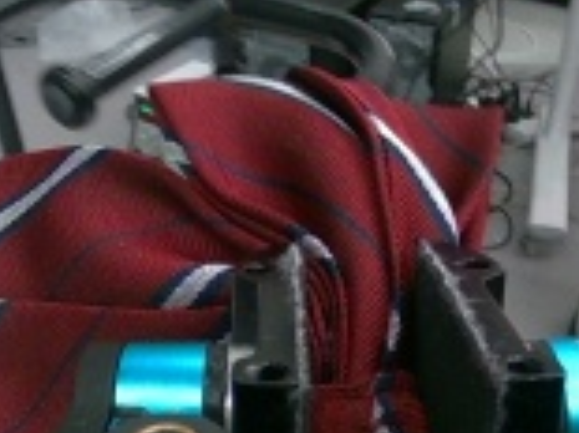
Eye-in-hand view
point column 80, row 300 depth estimate: 0.117 m
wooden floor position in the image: not found
distance from camera to point column 263, row 251: 0.114 m
real distance the red cloth near column 84, row 274 to point column 158, row 173: 0.018 m
